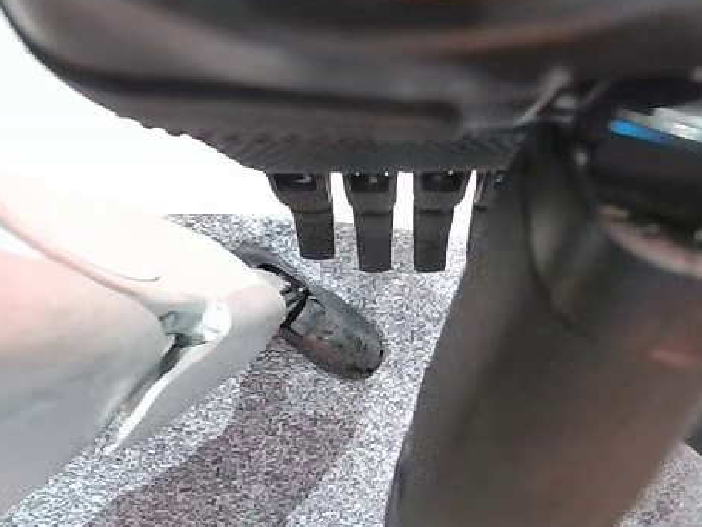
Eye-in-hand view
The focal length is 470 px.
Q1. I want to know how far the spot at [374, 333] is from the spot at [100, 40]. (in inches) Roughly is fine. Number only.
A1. 18

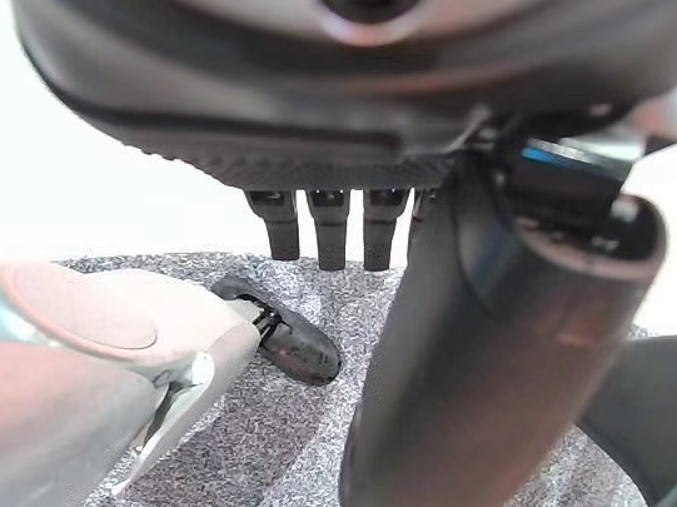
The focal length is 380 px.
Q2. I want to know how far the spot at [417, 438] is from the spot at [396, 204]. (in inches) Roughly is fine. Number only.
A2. 4

